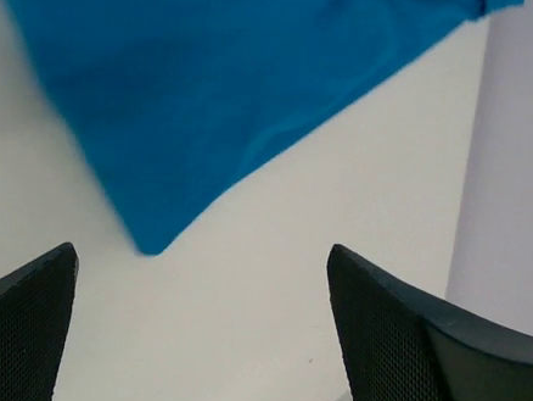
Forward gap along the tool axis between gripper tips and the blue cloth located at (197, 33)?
roughly 145 millimeters
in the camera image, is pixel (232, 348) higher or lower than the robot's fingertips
lower
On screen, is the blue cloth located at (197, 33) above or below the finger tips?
above
